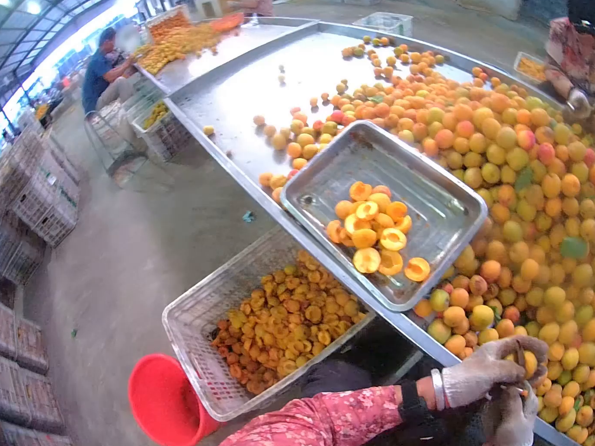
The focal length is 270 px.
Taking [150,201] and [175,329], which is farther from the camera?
[150,201]

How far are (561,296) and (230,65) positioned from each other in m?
1.610

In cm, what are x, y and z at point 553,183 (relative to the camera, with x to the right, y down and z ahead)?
(44.0, -6.3, 29.5)

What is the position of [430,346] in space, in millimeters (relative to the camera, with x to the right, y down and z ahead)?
(204, 201, 350)

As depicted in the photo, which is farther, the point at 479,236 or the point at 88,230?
the point at 88,230

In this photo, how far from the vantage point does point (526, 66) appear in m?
1.049

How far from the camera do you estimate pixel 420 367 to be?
17.80 inches

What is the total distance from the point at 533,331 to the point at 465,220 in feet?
0.868

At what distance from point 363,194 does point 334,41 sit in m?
1.133

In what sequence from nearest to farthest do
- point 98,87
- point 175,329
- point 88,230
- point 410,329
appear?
point 410,329
point 175,329
point 88,230
point 98,87

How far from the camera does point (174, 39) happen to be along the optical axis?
6.336 ft

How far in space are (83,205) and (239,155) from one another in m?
1.515

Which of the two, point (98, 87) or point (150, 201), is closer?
point (150, 201)

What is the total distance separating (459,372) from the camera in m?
0.243

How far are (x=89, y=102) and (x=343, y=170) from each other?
7.502 ft

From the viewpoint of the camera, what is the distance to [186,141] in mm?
1475

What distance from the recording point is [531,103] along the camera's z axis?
0.358 m

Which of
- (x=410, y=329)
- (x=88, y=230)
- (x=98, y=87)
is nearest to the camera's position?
(x=410, y=329)

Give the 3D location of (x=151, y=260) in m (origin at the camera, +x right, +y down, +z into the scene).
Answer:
(-0.718, 0.188, 1.151)

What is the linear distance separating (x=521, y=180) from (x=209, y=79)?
138.6 cm

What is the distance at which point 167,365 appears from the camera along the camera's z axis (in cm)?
58.6

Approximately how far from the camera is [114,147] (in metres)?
1.717

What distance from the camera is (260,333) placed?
787 millimetres
